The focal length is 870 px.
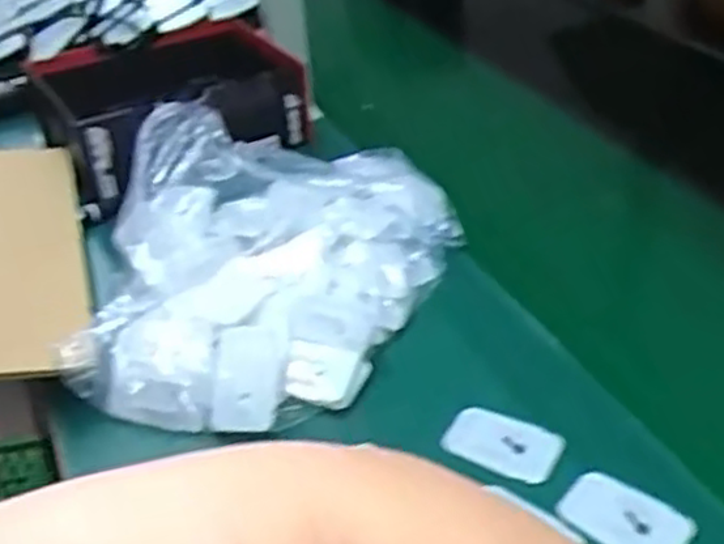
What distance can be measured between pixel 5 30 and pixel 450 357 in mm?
851

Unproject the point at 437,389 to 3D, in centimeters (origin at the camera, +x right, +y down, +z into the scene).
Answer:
(5.3, 8.2, 61.4)

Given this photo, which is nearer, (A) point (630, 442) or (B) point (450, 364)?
(A) point (630, 442)

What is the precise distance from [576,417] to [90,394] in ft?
1.07

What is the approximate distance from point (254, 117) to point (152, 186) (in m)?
0.20

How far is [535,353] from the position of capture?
64.2 cm

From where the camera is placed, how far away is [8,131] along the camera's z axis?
98.1 centimetres

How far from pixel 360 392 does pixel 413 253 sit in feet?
0.53

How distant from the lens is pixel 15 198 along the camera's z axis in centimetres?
87.4

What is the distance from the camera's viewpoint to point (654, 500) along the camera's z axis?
1.700 ft

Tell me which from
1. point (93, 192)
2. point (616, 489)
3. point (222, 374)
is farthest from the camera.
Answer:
point (93, 192)

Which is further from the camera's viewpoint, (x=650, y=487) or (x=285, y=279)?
(x=285, y=279)

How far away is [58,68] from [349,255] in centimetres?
44.5

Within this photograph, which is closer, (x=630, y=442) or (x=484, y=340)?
(x=630, y=442)

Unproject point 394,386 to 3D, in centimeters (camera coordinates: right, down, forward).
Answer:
(2.3, 8.1, 62.0)

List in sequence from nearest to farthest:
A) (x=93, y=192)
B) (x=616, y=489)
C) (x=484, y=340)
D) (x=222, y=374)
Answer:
(x=616, y=489) → (x=222, y=374) → (x=484, y=340) → (x=93, y=192)

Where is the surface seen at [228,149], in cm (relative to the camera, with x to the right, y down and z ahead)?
(-10.5, -9.6, 68.5)

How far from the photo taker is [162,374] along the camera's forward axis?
0.60 m

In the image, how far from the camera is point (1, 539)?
0.25 metres

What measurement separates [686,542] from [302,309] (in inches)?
11.69

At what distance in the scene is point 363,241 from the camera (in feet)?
2.32

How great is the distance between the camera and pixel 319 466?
1.009 feet

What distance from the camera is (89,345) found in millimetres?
604
